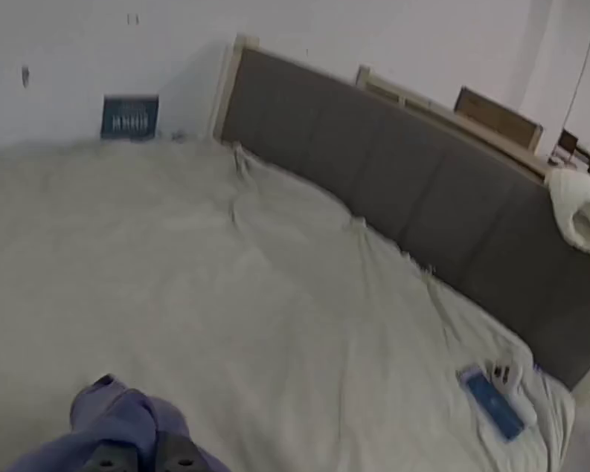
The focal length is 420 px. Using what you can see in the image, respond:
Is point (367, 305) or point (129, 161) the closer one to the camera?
point (367, 305)

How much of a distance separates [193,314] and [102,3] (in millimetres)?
794

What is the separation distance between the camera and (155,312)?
499 millimetres

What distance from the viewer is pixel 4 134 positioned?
0.792m

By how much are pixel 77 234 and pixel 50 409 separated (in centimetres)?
30.5

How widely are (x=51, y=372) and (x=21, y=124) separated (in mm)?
737

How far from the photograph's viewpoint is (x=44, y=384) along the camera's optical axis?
348mm

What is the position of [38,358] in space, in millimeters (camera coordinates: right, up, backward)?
(-261, -131, -368)

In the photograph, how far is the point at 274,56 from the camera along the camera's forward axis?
101.4cm

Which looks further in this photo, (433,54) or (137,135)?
(433,54)

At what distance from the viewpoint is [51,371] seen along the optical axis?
0.365 meters

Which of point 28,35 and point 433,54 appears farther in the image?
point 433,54

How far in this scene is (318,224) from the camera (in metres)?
0.840

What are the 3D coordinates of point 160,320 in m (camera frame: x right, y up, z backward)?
(-0.161, -0.105, -0.490)

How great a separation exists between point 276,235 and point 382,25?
4.884ft

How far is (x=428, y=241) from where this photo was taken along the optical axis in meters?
0.845

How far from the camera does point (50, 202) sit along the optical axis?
0.602m

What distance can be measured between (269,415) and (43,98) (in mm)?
871

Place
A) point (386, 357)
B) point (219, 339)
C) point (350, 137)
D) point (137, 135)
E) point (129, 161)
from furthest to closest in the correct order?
point (137, 135) → point (350, 137) → point (129, 161) → point (386, 357) → point (219, 339)

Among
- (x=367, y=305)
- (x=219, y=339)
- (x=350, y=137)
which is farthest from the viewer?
(x=350, y=137)

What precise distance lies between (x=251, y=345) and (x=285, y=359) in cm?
4.7

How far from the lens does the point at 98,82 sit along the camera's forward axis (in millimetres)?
943

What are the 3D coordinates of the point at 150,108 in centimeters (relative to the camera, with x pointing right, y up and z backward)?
(-39.3, 37.1, -111.8)
